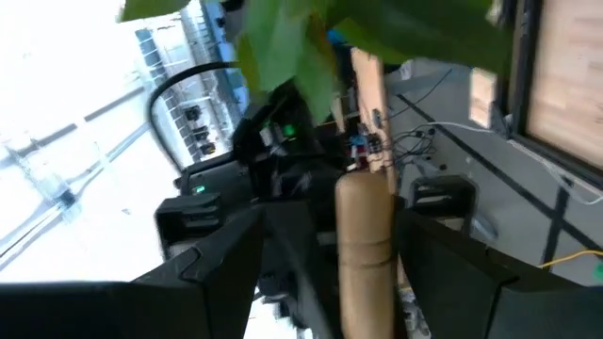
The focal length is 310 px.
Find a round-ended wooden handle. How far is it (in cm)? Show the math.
Location: (363, 197)
Edge pixels: (338, 255), (391, 255)
Apparent size = 391 − 338 = 53 px
True size ≈ 1.7 cm
Depth = focal length × true size / apparent size = 310 × 1.7 / 53 = 9.9 cm
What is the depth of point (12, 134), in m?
2.072
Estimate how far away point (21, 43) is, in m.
2.199
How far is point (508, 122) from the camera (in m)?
0.562
